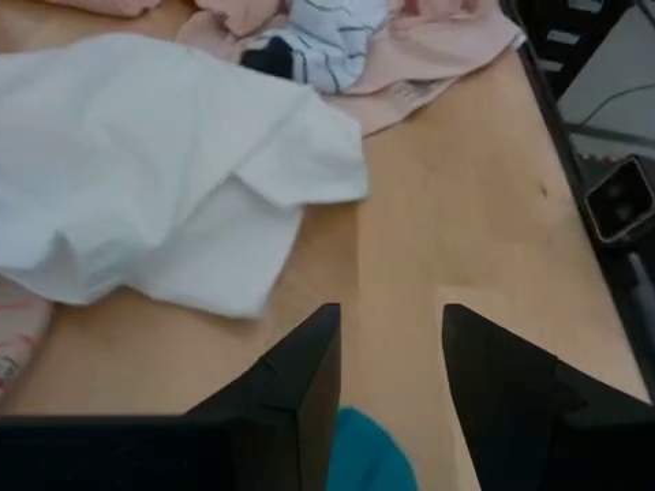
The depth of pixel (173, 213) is 199 mm.
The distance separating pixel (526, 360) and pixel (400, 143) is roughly 250 mm.
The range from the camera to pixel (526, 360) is 73 mm.
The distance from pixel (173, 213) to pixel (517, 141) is 262 mm.
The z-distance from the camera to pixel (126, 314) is 204 mm.
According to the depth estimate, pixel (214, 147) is 228 mm from the camera.
